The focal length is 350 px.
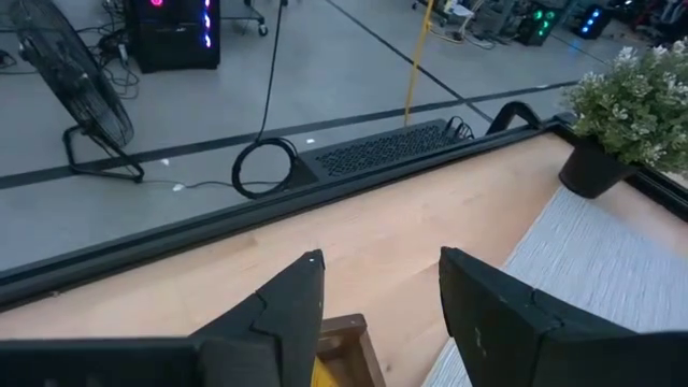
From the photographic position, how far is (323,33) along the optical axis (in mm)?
3109

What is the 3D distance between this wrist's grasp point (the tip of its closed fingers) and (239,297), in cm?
19.9

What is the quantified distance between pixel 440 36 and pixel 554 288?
13.300 ft

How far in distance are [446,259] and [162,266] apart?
252 millimetres

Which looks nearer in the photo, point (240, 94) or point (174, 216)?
point (174, 216)

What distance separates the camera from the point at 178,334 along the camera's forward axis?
0.244 m

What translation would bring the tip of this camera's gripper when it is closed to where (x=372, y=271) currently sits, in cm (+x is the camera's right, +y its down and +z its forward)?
(1.4, 5.0, 21.7)

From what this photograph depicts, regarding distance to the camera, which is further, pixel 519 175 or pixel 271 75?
pixel 271 75

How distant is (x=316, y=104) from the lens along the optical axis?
2212 millimetres

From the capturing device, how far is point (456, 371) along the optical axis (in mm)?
276

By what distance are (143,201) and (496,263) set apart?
135.4cm

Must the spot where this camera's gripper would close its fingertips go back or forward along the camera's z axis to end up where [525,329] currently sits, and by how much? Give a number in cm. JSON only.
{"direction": "back", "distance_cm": 4.6}

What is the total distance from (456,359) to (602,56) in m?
5.963

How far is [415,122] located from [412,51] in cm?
134.6

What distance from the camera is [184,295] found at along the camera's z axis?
26.5 centimetres

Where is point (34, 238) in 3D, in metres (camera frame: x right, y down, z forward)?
(-1.020, 0.133, 1.127)

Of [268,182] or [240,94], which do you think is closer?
[268,182]

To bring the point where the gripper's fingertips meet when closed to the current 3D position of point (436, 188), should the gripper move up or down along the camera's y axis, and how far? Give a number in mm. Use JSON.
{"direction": "up", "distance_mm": 30}

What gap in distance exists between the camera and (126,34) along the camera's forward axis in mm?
2011

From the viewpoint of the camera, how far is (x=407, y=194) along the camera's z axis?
0.422m

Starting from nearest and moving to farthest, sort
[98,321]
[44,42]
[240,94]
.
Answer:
[98,321], [44,42], [240,94]

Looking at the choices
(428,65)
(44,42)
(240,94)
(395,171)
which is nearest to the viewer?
(395,171)

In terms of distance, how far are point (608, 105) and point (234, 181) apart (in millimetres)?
1227

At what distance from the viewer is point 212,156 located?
1.615 m

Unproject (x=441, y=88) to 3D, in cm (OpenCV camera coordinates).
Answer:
(78.1, -89.9, 287.6)

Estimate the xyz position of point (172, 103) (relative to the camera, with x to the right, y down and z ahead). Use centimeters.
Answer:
(-92.5, -49.6, 183.6)

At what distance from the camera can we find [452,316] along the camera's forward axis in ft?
0.315
